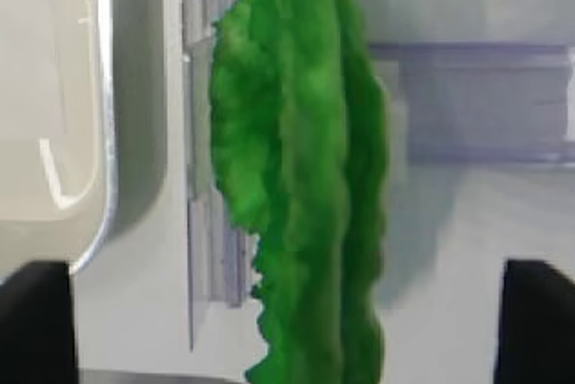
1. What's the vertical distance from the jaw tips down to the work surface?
12.7cm
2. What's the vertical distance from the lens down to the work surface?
23.9cm
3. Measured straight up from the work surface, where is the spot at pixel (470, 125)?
0.0cm
